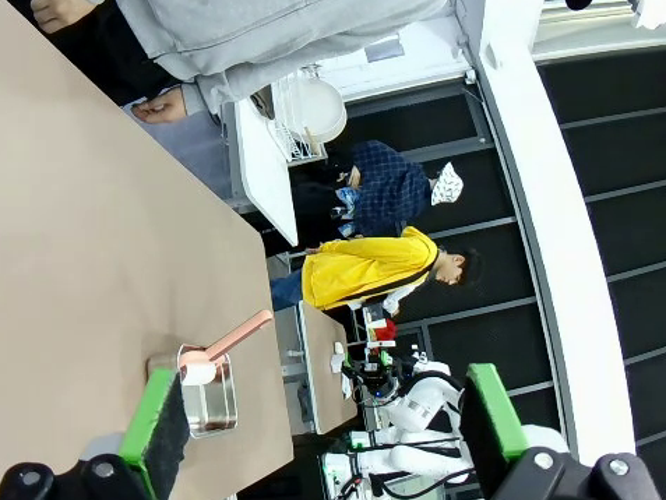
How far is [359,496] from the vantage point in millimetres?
2351

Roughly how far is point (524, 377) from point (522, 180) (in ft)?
6.276

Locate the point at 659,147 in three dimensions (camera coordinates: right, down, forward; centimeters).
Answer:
(342.2, -104.5, 447.3)

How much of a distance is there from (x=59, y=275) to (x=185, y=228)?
37.2 centimetres

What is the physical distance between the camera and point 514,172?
4906 millimetres

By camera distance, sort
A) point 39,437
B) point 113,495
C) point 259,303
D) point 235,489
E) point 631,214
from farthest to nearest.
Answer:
point 631,214, point 259,303, point 235,489, point 39,437, point 113,495

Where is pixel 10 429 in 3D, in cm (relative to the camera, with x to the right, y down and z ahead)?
(-27.9, 15.8, 36.0)

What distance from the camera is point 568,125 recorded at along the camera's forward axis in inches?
189.57

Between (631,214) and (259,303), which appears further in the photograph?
(631,214)

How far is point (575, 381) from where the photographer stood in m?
4.162

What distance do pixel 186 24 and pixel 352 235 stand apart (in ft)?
8.768

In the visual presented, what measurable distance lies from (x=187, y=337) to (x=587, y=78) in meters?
5.475

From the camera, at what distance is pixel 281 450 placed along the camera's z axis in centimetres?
109.3

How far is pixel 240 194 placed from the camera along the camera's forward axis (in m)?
1.471

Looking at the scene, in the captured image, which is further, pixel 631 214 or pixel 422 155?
pixel 422 155

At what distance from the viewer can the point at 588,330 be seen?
4.234 metres

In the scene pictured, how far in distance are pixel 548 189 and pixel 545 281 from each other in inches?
35.19

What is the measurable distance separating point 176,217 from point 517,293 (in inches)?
178.00

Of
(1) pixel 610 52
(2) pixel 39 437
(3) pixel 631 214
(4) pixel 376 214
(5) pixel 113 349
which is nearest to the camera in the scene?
(2) pixel 39 437

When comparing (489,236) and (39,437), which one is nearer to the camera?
(39,437)

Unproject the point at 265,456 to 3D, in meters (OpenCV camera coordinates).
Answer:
(-0.138, 0.431, 0.996)

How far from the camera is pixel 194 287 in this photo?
0.843 m

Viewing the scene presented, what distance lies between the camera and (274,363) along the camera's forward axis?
3.968ft
